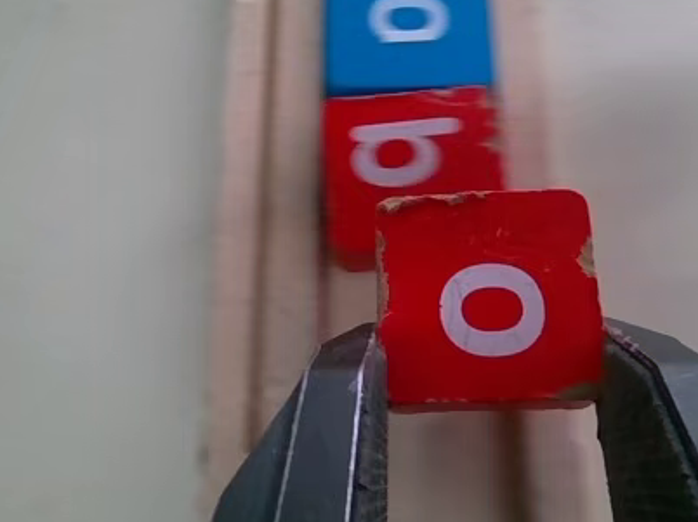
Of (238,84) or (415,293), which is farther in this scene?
(238,84)

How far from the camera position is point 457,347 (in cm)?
9.0

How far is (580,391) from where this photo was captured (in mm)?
85

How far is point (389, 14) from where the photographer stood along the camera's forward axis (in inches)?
5.06

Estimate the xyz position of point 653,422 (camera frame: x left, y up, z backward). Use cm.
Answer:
(-3.2, -1.7, -6.9)

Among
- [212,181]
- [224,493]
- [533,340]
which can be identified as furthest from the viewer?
[212,181]

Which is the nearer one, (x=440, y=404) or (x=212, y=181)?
(x=440, y=404)

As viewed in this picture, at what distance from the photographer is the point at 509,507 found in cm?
10.3

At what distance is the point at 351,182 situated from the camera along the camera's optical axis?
11.6cm

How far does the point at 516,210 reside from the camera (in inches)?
3.79

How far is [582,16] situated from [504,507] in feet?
0.31

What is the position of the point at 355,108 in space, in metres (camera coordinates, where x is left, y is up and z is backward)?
(-0.001, 0.027, -0.122)

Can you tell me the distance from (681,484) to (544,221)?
0.141ft

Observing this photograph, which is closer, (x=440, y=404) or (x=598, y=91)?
(x=440, y=404)

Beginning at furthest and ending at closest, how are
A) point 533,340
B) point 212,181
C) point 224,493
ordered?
point 212,181 → point 533,340 → point 224,493

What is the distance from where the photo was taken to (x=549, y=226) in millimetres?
94

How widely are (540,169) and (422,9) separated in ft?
0.12

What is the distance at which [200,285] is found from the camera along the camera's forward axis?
116 mm

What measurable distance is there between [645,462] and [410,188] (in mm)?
60

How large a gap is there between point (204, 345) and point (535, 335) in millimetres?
54

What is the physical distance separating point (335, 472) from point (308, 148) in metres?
0.07

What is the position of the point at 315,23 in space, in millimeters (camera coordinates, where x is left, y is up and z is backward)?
(6, 46, -134)

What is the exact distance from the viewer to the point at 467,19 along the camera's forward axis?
12.8cm
